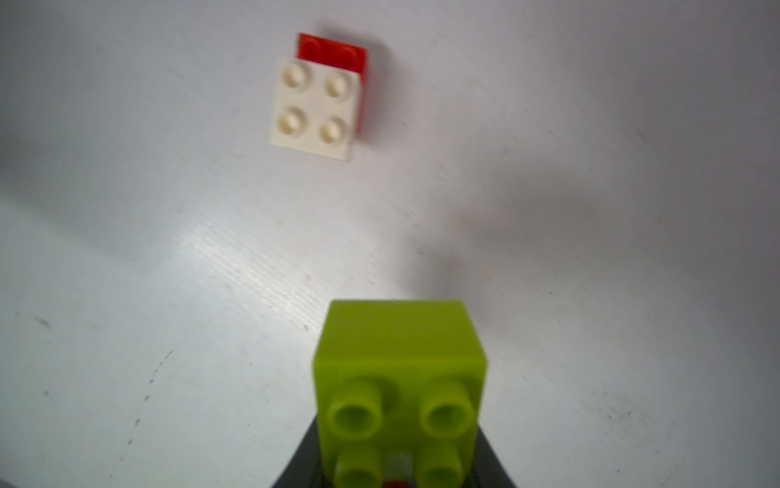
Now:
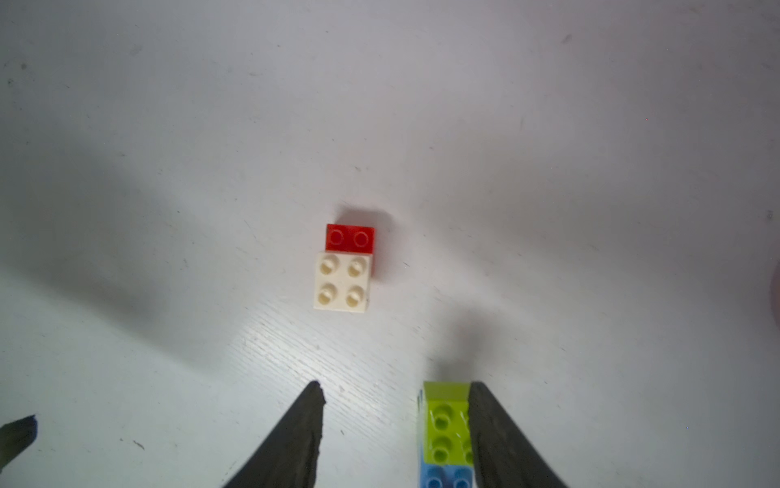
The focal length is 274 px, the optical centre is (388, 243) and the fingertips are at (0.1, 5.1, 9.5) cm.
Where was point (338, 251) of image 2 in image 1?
[312, 62]
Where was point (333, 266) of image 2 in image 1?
[303, 81]
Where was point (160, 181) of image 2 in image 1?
out of view
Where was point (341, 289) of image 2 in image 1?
[313, 118]
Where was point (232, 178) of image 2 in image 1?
out of view
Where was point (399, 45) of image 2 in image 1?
out of view
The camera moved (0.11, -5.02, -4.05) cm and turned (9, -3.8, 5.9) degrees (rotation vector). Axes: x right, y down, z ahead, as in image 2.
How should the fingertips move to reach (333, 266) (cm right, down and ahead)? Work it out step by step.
Same point in image 1: (303, 81)
Lens distortion: small
Without the rotation = (303, 81) rotated by (-9, 3.8, -5.9) degrees = (315, 144)
Disparity in y = 144 - 266 = -122 px
Pixels from centre = 144 - 243 = -99 px
Depth = (focal length * move down - pixels from centre * move ahead) / disparity = (274 * (-5.02) - (-99) * (-4.05)) / (-122) = (-1375.48 - 400.95) / (-122) = -1776.43 / (-122) = 14.6 cm
Right of the camera = (x - centre x) * depth / focal length = (333 - 388) * 14.6 / 274 = -2.9 cm
Down from the camera = (y - centre y) * depth / focal length = (266 - 243) * 14.6 / 274 = 1.2 cm
Offset = (right, down, depth) - fingertips = (-2.9, 1.2, 14.6) - (0.1, 5.1, 9.5) = (-3.0, -3.9, 5.1) cm
Would closing now pinch that exact spot? no
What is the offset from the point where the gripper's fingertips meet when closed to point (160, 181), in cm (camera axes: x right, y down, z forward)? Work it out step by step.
Same point in image 1: out of view, so can't triangulate
Estimated depth ~ 19.0 cm
Right of the camera ~ -15.9 cm
Down from the camera ~ -4.0 cm
Offset = (right, down, depth) - fingertips = (-15.9, -4.0, 19.0) - (0.1, 5.1, 9.5) = (-16.0, -9.1, 9.5) cm
Would closing now pinch that exact spot? no
